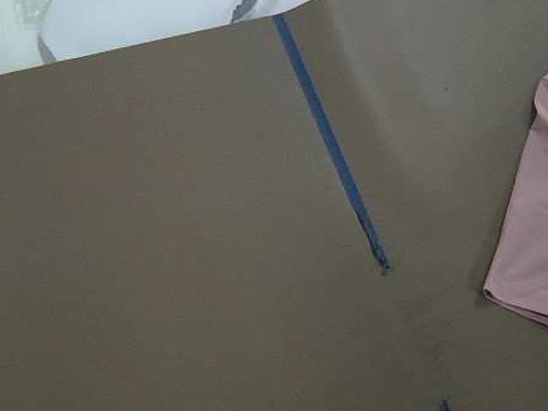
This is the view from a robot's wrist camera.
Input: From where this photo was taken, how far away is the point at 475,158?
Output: About 500 mm
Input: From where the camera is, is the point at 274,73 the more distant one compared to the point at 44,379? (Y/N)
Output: Y
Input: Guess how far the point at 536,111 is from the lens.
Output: About 524 mm
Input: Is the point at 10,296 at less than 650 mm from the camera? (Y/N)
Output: Y
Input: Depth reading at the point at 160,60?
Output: About 503 mm
